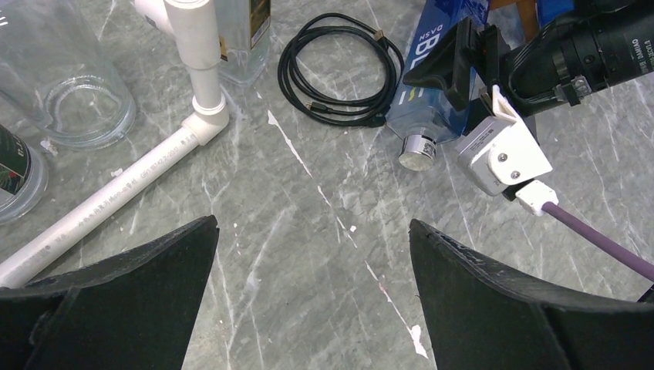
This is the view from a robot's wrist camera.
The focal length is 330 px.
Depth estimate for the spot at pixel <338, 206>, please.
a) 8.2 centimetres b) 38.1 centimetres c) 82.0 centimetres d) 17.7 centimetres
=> b
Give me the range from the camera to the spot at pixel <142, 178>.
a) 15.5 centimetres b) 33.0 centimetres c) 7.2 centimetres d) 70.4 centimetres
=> b
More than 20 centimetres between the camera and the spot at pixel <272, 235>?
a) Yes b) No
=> a
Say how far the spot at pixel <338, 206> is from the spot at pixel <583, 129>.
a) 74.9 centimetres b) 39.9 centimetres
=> b
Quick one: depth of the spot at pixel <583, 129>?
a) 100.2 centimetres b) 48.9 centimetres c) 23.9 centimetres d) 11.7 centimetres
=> b
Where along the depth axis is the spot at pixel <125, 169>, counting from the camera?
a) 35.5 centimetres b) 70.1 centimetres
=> a
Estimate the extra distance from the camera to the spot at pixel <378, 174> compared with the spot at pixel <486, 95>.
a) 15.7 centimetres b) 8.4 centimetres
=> a
